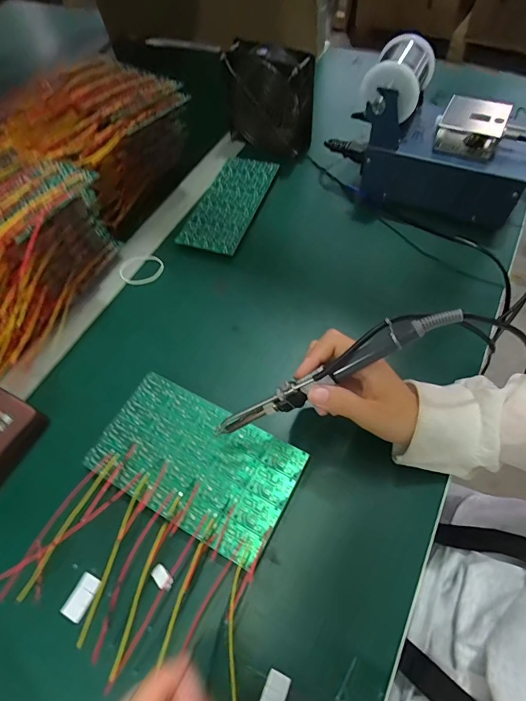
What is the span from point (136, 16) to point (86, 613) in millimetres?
946

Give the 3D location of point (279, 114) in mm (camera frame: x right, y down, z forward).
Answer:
(21, -309, 514)

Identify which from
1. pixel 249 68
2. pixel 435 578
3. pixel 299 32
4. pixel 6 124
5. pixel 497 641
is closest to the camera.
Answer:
pixel 497 641

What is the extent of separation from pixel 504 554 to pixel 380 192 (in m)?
0.414

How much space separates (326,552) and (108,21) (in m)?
0.989

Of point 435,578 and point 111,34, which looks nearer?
point 435,578

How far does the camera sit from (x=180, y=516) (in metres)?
0.321

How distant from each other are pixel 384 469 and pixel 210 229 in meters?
0.337

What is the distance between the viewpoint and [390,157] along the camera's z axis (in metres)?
0.444

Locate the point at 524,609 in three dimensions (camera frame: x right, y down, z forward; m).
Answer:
(0.181, 0.180, 0.273)

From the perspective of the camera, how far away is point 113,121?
420 millimetres

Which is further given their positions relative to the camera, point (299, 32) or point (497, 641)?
point (299, 32)

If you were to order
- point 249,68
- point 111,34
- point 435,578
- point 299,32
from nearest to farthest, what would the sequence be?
point 435,578
point 249,68
point 299,32
point 111,34

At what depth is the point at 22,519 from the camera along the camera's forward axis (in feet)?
1.114

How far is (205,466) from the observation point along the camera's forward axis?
340mm

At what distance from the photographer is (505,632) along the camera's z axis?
27.4 centimetres

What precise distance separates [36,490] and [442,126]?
21.38 inches

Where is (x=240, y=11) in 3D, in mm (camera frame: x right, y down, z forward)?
(-38, -554, 643)

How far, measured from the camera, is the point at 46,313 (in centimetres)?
41.7

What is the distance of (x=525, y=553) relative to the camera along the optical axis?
34.9cm

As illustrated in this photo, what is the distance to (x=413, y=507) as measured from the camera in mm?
323

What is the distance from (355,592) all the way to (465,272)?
0.345 meters

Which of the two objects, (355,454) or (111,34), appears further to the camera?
(111,34)
